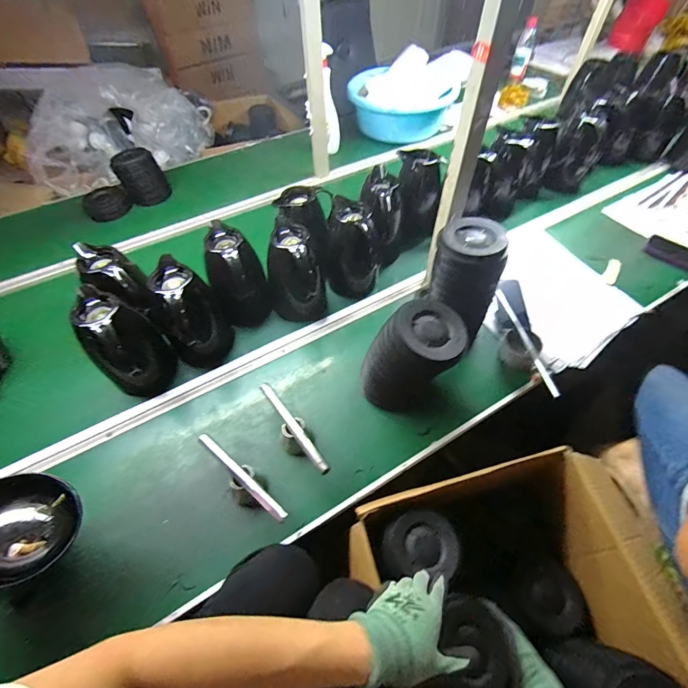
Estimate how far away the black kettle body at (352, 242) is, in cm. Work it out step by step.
Edges: (353, 200), (353, 301)
Real size ≈ 23.3 cm
Size in the image = 301 - 200 = 101 px
Focal length ≈ 360 px
Distance = focal length × real size / size in the image = 360 × 23.3 / 101 = 83.0 cm
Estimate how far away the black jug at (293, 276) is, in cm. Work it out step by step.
Edges: (282, 216), (304, 323)
Real size ≈ 25.1 cm
Size in the image = √((304 - 282)² + (323 - 216)²) = 109 px
Distance = focal length × real size / size in the image = 360 × 25.1 / 109 = 82.9 cm
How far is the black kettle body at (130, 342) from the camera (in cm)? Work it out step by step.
Edges: (76, 296), (170, 386)
Real size ≈ 25.6 cm
Size in the image = √((170 - 76)² + (386 - 296)²) = 130 px
Distance = focal length × real size / size in the image = 360 × 25.6 / 130 = 70.9 cm
